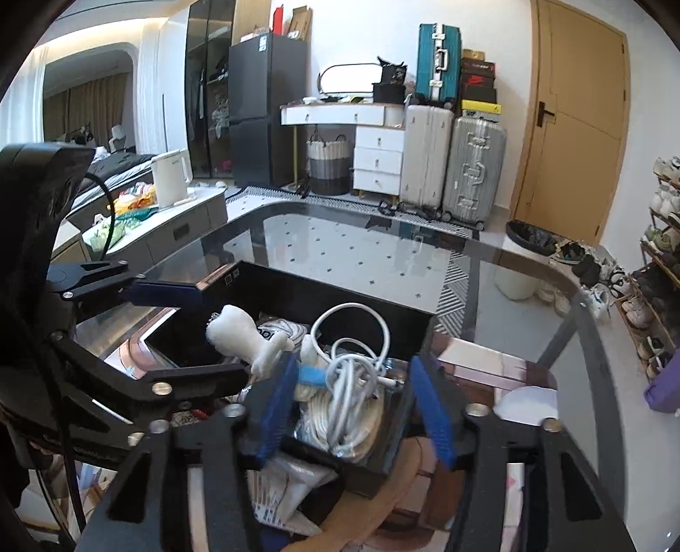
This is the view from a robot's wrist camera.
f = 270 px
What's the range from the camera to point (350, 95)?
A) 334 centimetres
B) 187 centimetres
B) 187 centimetres
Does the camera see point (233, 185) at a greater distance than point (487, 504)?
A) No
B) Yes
B) Yes
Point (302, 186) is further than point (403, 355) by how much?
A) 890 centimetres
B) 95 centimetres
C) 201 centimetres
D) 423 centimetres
C) 201 centimetres
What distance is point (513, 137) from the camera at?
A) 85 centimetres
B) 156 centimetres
B) 156 centimetres
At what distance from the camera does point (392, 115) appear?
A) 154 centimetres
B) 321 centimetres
A) 154 centimetres
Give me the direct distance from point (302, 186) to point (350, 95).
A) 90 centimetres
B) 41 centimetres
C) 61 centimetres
A) 90 centimetres
